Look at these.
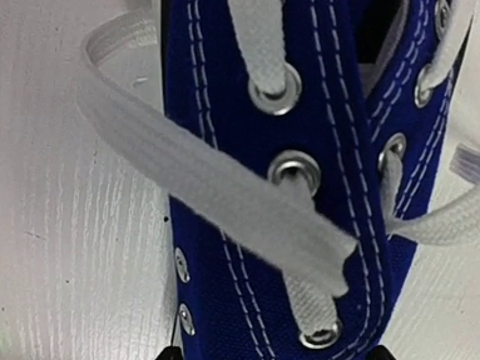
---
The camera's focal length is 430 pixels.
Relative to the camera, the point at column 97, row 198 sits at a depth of 14 cm.
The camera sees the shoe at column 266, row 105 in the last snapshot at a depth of 7 cm.
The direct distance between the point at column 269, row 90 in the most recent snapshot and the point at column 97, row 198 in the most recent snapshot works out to 9 cm.
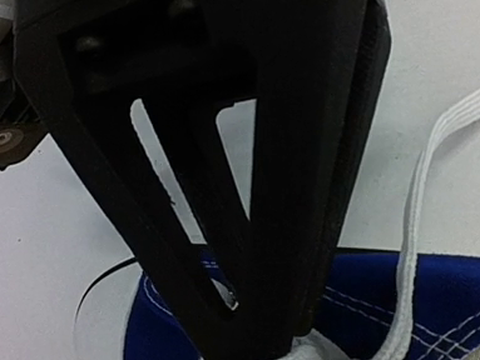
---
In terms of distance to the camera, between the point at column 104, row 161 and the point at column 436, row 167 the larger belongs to the point at column 436, row 167.
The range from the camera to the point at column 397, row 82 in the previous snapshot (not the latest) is 8 cm.
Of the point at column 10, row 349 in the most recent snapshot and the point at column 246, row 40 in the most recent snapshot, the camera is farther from the point at column 10, row 349 in the most recent snapshot.
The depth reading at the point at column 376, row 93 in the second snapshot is 9 cm.
